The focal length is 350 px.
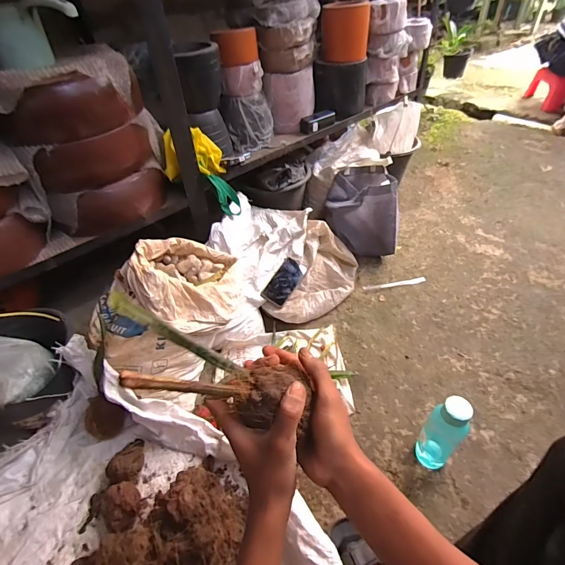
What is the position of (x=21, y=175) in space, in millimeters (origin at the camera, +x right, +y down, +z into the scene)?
(-542, -223, 721)

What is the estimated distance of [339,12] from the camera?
3.750 ft

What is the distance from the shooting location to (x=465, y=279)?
1128mm

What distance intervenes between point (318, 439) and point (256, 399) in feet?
0.231

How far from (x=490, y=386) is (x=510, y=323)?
23.3 centimetres

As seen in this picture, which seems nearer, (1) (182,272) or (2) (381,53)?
(1) (182,272)

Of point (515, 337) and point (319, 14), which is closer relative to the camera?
point (515, 337)

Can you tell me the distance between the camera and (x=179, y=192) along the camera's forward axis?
1.001 metres

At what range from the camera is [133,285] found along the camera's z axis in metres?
0.760

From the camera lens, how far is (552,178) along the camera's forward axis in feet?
4.933

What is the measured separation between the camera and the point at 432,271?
1.163 m

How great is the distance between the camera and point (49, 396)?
2.449 feet

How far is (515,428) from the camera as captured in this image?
0.780m

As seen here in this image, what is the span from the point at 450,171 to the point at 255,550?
1.714 m

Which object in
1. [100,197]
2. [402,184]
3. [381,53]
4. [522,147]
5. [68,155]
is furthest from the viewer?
[522,147]

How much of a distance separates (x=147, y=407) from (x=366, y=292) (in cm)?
70.8

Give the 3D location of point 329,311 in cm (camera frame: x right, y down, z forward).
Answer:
(14.2, 8.9, 105.1)

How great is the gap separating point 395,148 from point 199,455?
1290 mm

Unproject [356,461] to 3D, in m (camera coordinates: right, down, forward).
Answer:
(0.069, 0.168, 0.325)

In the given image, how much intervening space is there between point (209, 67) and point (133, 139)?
1.100 ft

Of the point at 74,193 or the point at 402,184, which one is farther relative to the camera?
the point at 402,184

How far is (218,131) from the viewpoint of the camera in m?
1.100

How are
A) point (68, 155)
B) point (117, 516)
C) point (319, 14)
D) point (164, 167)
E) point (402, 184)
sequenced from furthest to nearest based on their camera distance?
1. point (402, 184)
2. point (319, 14)
3. point (164, 167)
4. point (68, 155)
5. point (117, 516)
